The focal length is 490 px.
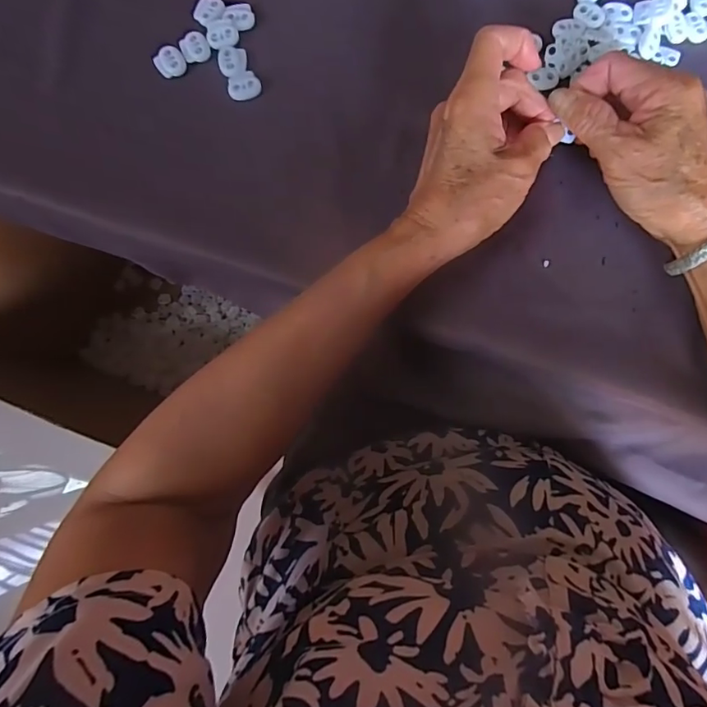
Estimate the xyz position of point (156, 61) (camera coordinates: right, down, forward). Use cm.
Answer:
(-13.7, -20.7, 34.1)

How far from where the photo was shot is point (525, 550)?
0.921 feet

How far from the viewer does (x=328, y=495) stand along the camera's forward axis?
36.4cm

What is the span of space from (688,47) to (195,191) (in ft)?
1.197

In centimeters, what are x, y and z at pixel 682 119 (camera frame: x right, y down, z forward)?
(17.7, -12.6, 23.7)

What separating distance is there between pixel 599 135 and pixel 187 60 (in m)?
0.284

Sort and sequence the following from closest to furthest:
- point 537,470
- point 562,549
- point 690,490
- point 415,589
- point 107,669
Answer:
point 107,669 → point 415,589 → point 562,549 → point 537,470 → point 690,490

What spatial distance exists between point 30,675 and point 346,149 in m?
0.302

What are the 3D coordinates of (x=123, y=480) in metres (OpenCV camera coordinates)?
(-0.120, 0.065, 0.284)

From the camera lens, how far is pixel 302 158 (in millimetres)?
332

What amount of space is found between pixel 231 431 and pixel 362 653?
0.412 ft

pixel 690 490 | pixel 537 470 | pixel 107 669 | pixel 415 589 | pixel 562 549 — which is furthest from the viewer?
pixel 690 490

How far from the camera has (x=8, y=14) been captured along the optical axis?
0.364m

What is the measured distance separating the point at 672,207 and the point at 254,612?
0.357 m

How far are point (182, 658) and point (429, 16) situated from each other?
1.310ft

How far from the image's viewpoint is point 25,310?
2.487 feet

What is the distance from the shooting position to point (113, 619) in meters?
0.215

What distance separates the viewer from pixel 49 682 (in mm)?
194

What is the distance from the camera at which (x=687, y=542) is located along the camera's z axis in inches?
14.34

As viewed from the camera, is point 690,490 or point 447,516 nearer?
point 447,516

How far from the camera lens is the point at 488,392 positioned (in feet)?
1.204

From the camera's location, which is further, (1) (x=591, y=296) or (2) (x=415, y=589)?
(1) (x=591, y=296)

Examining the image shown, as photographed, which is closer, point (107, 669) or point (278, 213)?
point (107, 669)
